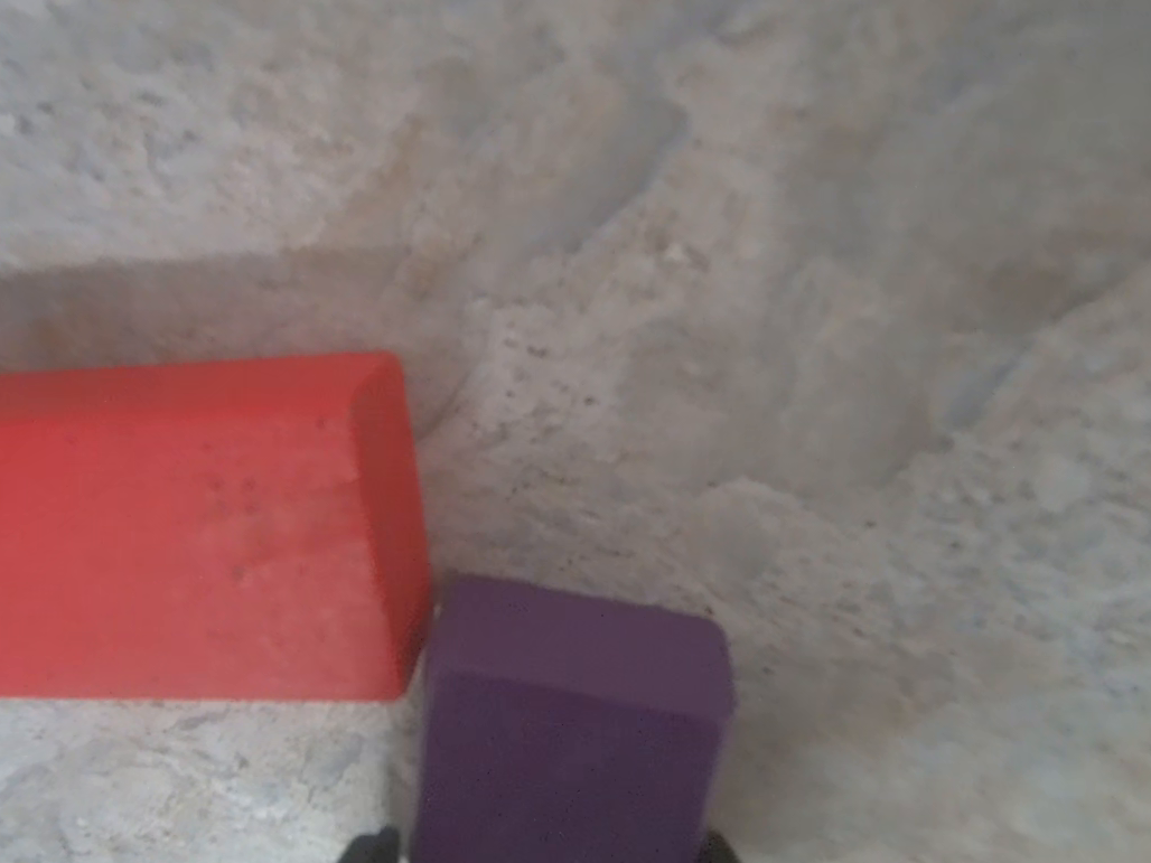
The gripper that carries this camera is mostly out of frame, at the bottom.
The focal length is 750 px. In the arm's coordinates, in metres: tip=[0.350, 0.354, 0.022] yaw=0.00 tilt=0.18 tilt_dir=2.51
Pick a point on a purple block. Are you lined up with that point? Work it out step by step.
Purple block: pixel (554, 743)
Spot straight below the gripper: (541, 859)
Offset right in the image ≈ 0.003 m
Offset up in the image ≈ 0.027 m
Image right, in the arm's axes = (cos(yaw), sin(yaw)) = (cos(0.00), sin(0.00)) = (1.000, 0.000)
Image up, in the arm's axes = (-sin(yaw), cos(yaw)) = (0.000, 1.000)
Move = offset right * image right + offset up * image up = 0.003 * (1.000, 0.000) + 0.027 * (0.000, 1.000) = (0.003, 0.027) m
Target = tip + move = (0.350, 0.354) + (0.003, 0.027) = (0.353, 0.381) m
Length of the move = sqrt(0.003^2 + 0.027^2) = 0.027 m
Lined up (within 0.02 m)? 0.027 >= 0.02, so no
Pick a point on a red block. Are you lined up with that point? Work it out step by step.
Red block: pixel (99, 533)
Spot straight below the gripper: (541, 859)
Offset right in the image ≈ -0.040 m
Offset up in the image ≈ 0.047 m
Image right, in the arm's axes = (cos(yaw), sin(yaw)) = (cos(0.00), sin(0.00)) = (1.000, 0.000)
Image up, in the arm's axes = (-sin(yaw), cos(yaw)) = (0.000, 1.000)
Move = offset right * image right + offset up * image up = -0.040 * (1.000, 0.000) + 0.047 * (0.000, 1.000) = (-0.040, 0.047) m
Target = tip + move = (0.350, 0.354) + (-0.040, 0.047) = (0.310, 0.401) m
Length of the move = sqrt((-0.040)^2 + 0.047^2) = 0.062 m
Lined up (within 0.02 m)? 0.062 >= 0.02, so no
